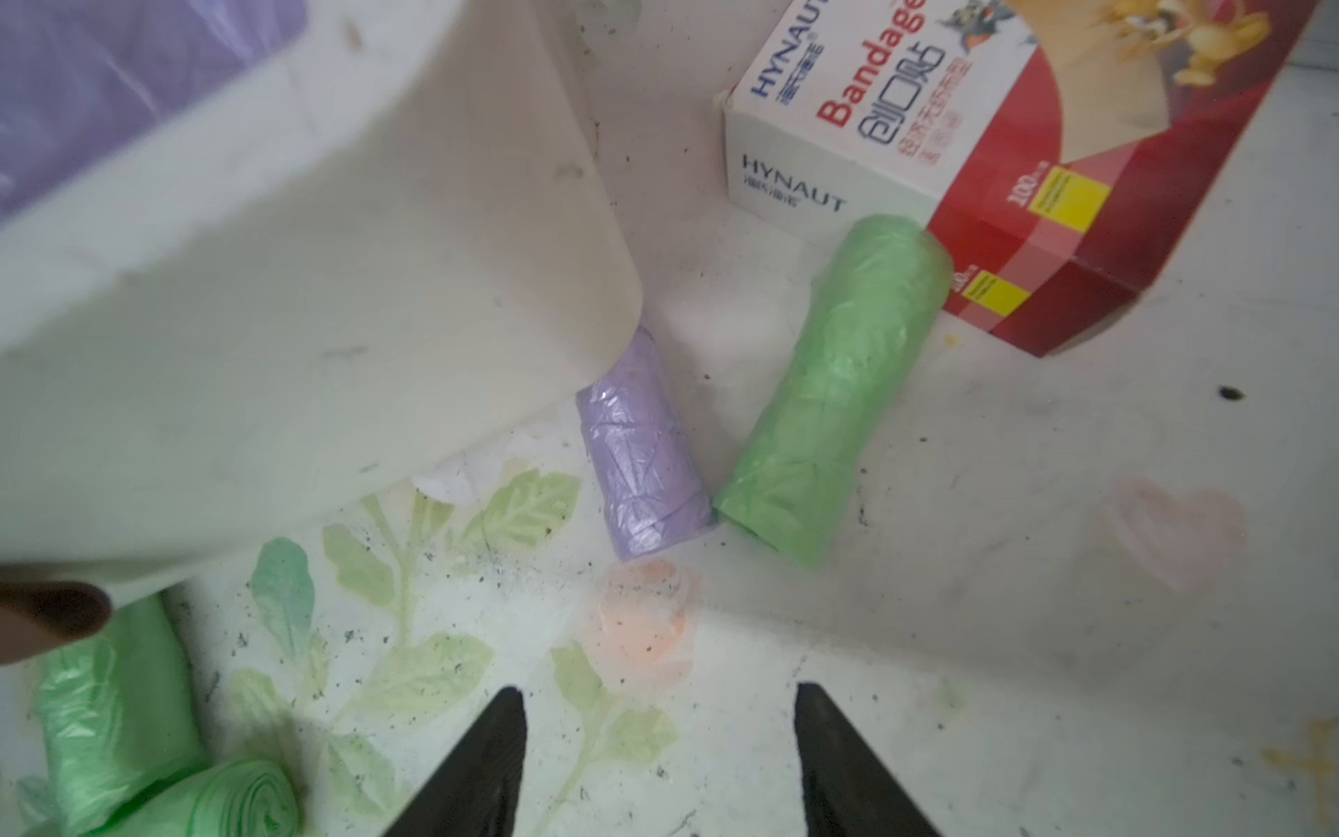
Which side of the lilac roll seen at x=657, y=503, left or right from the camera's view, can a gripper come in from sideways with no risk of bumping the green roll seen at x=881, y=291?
left

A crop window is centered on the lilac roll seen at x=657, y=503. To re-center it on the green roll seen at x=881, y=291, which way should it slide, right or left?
right

